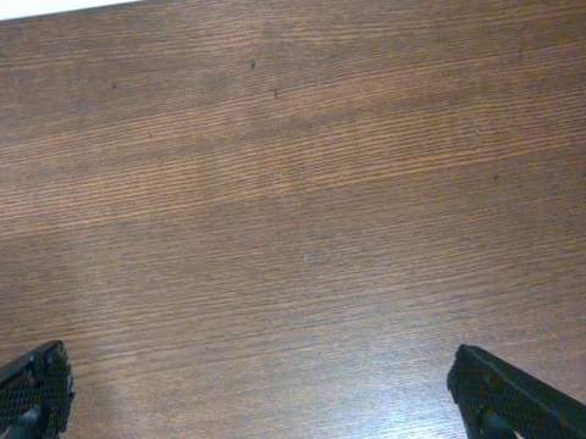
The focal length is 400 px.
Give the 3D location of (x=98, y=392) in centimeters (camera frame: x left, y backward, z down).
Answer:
(12.9, -25.1, 11.4)

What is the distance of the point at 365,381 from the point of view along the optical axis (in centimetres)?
26.8

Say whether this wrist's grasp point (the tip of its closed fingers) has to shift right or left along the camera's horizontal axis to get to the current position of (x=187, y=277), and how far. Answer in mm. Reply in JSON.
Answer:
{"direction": "left", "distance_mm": 63}

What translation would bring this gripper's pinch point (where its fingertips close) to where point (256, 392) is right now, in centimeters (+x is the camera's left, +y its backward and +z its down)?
(1.6, -16.6, 8.0)

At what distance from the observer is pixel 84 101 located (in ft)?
0.849

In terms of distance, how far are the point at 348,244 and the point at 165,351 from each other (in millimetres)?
142

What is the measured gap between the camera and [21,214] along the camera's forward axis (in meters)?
0.251

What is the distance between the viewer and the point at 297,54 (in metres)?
0.275

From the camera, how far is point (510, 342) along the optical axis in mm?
279

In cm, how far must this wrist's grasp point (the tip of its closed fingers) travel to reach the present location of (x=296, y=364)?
18.1

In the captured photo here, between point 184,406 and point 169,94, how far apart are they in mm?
210

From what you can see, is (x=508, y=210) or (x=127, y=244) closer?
(x=127, y=244)

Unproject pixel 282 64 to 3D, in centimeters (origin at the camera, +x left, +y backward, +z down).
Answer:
(0.8, -27.3, -10.8)

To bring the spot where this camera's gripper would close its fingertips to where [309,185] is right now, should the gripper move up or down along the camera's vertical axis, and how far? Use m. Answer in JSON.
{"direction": "up", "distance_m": 0.057}

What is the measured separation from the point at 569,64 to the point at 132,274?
338 mm

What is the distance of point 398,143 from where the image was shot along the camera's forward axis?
27.9cm

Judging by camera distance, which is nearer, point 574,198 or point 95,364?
point 95,364

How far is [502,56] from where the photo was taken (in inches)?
11.38

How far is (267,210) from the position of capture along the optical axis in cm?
26.8

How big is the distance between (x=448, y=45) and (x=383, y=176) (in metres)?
0.104

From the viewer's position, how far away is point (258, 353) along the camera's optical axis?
0.861 feet

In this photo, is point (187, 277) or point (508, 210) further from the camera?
point (508, 210)

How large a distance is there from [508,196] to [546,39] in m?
0.116

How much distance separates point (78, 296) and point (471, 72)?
1.020 ft

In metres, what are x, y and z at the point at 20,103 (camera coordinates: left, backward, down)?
(0.187, -0.254, -0.080)
